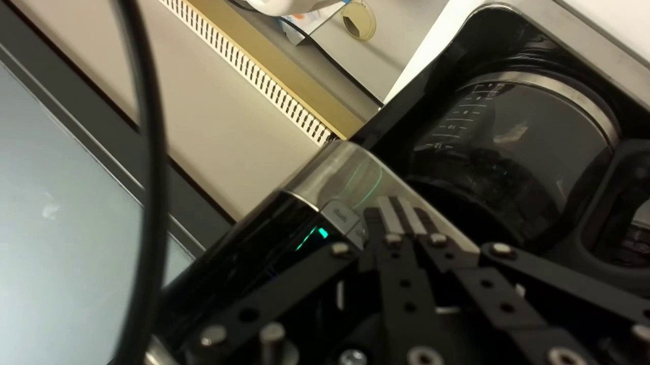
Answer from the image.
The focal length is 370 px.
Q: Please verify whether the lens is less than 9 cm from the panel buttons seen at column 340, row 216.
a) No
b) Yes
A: a)
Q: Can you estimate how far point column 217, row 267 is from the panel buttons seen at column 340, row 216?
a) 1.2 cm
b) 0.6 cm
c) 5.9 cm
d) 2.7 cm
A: c)
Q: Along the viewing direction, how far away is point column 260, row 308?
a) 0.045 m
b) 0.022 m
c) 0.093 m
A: c)
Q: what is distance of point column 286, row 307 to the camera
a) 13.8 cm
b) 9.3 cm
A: b)
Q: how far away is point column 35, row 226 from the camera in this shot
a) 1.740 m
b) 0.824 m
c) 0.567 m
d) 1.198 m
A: c)
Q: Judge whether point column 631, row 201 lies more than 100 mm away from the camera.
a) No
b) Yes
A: b)
